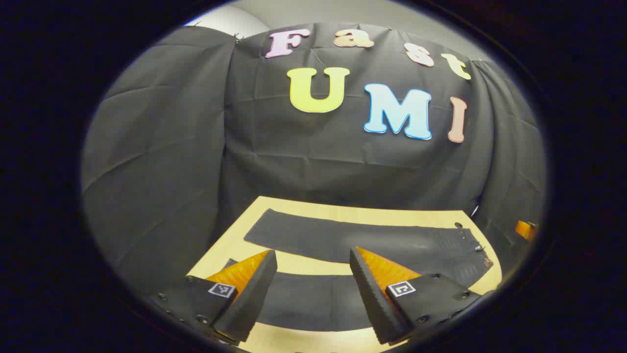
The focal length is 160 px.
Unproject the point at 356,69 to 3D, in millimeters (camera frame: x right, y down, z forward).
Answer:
(239, -684, 642)

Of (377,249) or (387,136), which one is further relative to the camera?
(387,136)

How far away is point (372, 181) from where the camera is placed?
0.810 m

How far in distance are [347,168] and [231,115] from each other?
80.6cm

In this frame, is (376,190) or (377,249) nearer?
(377,249)

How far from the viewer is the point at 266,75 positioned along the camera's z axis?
721 mm

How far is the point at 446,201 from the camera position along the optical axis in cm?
75.2

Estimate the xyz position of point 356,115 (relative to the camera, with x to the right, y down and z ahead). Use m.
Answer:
(0.226, -0.371, 0.725)

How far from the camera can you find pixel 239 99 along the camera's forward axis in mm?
792

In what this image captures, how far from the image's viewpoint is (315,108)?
0.751 meters

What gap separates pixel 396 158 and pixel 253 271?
845 millimetres

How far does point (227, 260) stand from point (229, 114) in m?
0.927

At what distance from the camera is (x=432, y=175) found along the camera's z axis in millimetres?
731

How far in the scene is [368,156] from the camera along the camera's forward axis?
0.776 m

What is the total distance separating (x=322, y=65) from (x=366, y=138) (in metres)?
0.542

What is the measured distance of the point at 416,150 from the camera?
71.3 centimetres
